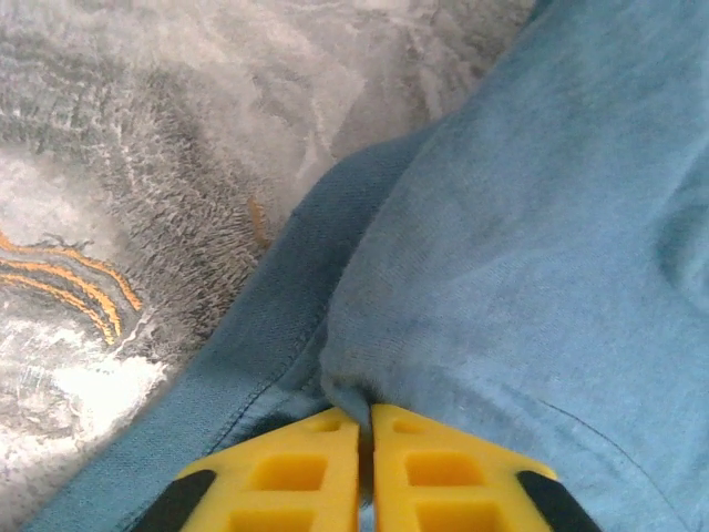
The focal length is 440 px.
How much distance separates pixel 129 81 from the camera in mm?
81

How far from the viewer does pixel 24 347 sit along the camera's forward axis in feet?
0.296

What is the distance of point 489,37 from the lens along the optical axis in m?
0.096

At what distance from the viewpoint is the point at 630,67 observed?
9.6 centimetres

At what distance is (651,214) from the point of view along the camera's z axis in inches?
4.25

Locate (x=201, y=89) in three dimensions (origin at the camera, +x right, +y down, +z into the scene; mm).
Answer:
(-31, -35, 84)

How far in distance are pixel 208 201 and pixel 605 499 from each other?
0.146 metres

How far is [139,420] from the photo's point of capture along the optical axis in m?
0.101

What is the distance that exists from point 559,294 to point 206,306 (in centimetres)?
8.4

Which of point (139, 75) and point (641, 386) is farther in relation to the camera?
point (641, 386)

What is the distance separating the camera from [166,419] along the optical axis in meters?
0.097

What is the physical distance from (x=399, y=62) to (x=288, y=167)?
33 millimetres

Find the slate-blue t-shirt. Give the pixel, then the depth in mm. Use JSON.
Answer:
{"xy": [532, 245], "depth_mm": 100}

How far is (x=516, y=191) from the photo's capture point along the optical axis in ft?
0.311

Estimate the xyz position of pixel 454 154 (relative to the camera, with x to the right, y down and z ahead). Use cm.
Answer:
(2.0, -2.3, 9.0)

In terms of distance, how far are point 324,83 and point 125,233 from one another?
5.1 cm

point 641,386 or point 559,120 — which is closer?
point 559,120

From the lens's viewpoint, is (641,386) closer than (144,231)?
No
